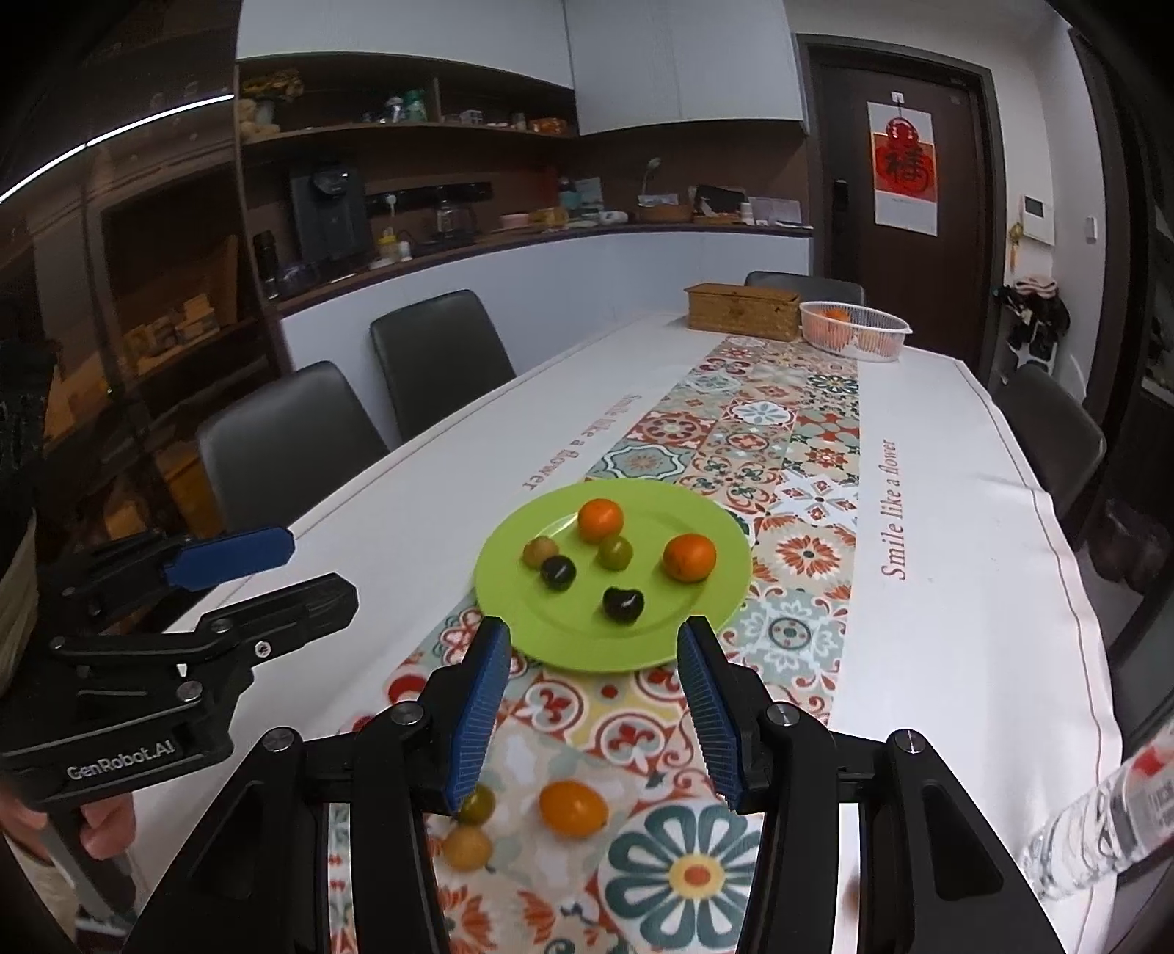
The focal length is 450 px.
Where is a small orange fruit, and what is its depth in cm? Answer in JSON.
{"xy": [690, 555], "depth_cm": 32.2}
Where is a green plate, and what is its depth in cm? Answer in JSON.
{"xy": [564, 630], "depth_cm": 30.9}
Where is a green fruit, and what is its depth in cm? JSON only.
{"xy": [613, 555], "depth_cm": 35.2}
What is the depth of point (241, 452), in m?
0.676
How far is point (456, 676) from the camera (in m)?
0.093
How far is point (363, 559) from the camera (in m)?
0.408
